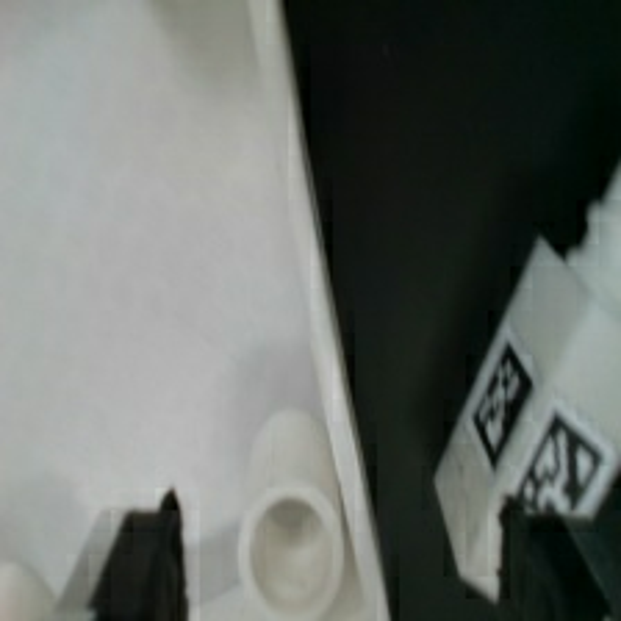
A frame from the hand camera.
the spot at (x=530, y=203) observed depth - 14.5 cm
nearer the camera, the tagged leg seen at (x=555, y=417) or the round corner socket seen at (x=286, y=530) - The tagged leg
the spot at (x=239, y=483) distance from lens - 16.2 cm
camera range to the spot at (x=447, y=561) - 17.6 cm
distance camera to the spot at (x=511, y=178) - 14.3 cm
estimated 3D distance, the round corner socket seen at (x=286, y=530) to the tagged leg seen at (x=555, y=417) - 8.8 cm
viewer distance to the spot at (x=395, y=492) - 16.8 cm
